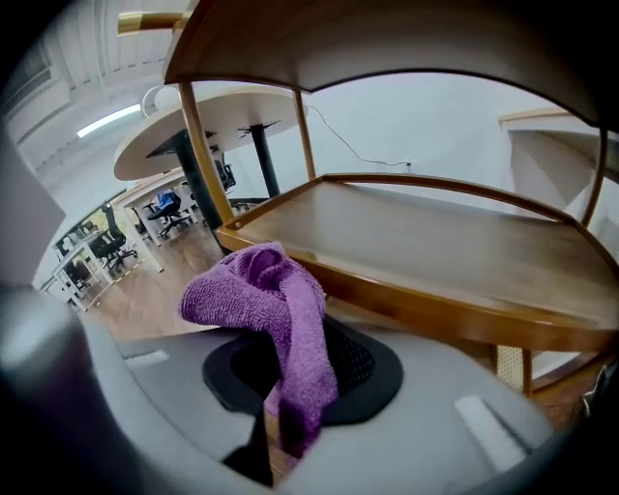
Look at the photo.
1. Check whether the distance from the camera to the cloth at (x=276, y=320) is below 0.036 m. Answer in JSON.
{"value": false}
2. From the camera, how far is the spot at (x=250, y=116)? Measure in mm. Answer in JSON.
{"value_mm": 407}
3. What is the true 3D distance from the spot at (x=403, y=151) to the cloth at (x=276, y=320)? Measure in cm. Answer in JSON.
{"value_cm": 104.8}
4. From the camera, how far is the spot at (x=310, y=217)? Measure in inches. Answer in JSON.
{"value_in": 6.9}
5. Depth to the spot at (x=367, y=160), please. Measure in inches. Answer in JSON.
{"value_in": 34.3}
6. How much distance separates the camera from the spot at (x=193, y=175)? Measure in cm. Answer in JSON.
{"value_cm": 43.2}
